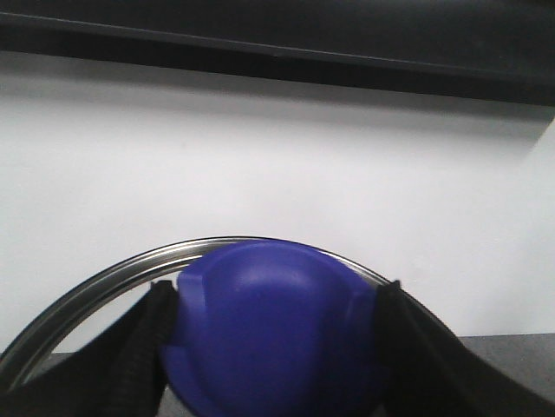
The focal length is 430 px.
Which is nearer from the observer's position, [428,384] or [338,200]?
[428,384]

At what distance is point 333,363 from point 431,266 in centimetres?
40.5

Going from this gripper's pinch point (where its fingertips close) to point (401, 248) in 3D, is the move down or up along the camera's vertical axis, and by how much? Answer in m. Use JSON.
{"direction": "down", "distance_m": 0.029}

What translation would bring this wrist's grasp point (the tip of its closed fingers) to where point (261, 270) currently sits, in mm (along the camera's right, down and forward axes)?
(-4, -10, 7)

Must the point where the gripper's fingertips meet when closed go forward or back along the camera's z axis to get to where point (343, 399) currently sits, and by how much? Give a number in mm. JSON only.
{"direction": "back", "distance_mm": 17}

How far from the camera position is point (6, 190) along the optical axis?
14.10 inches

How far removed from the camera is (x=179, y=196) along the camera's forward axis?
389mm

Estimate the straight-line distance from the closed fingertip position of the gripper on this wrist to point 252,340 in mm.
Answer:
10

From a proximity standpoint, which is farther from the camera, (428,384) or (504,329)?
(504,329)

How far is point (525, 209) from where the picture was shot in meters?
0.469

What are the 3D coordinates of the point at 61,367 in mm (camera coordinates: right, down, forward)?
(-36, 30, 73)

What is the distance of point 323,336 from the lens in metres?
0.113

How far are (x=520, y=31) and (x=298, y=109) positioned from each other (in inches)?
7.41

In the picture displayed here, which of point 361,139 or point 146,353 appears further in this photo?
point 361,139

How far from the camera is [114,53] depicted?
279 mm

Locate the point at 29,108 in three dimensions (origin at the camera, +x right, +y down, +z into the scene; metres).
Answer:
(-0.193, -0.064, 0.334)

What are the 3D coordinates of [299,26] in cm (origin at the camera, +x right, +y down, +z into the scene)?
(1.5, -11.3, 29.5)

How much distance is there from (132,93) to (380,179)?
240 mm

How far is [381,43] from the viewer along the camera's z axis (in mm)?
308

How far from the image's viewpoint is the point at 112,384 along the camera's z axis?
0.067 metres

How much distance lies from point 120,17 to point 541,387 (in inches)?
21.36

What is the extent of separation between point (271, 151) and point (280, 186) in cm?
3.6

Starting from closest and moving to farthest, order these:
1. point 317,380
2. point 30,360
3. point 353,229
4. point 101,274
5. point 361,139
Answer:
point 317,380
point 30,360
point 101,274
point 361,139
point 353,229

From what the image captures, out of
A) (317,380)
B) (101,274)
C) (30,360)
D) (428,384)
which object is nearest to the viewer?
(428,384)

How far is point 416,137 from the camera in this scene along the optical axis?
1.345 feet

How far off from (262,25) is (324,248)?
9.33 inches

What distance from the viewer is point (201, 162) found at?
1.245ft
